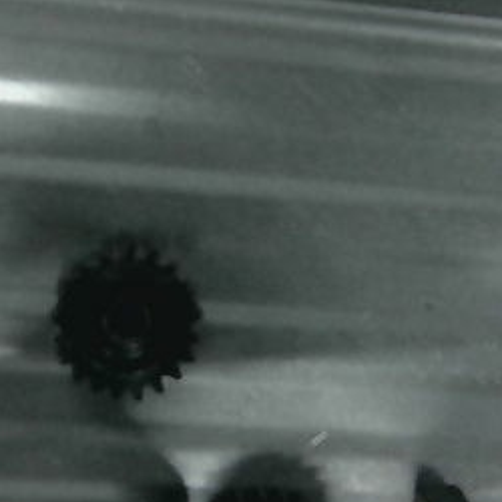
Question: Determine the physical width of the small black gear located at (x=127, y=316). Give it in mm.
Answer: 19 mm or so.

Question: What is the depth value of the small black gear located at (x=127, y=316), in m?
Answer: Roughly 0.132 m.

